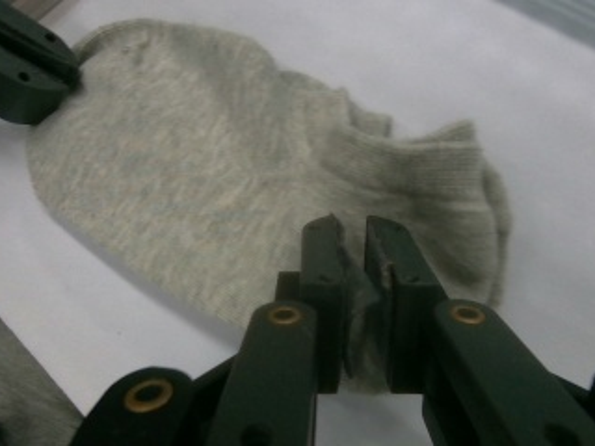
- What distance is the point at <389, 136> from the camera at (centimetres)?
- 13.4 cm.
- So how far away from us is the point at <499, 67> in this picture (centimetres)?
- 13.9 cm.
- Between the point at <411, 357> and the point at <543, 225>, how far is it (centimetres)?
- 7.4 cm.
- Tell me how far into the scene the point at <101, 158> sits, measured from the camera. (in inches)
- 4.8 in.
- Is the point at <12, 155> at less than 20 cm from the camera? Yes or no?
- Yes.
